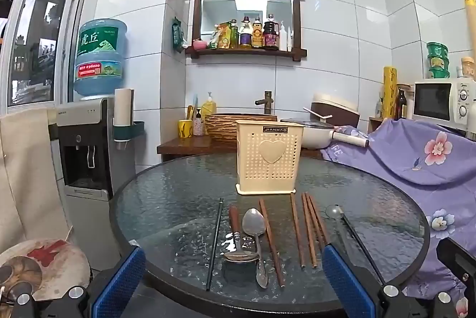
Could the gripper sweep through the whole right half of the photo and hit the part of the purple flowered cloth at <413, 150>?
Answer:
yes
If this picture were projected onto a translucent screen, which side would the purple flowered cloth at <413, 150> be on for someone watching from behind it: left or right?
Answer:
left
